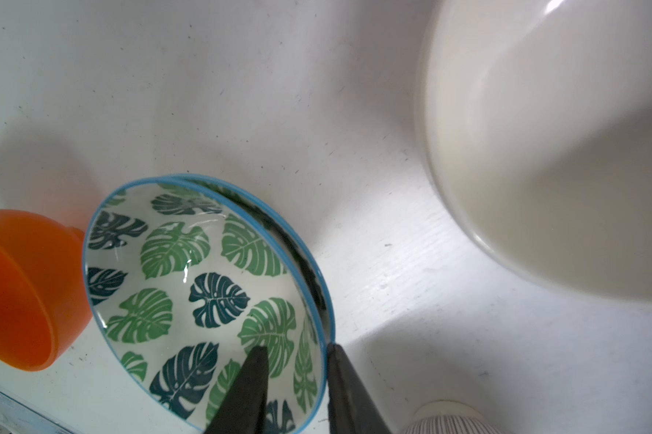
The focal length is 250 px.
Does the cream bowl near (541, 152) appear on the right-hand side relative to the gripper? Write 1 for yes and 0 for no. 1
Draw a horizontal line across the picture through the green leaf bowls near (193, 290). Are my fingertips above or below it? Below.
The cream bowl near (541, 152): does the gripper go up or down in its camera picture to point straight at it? Up.
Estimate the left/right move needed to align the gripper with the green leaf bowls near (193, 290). 6.5 cm to the left.
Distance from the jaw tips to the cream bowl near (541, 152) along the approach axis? Approx. 4.1 cm.
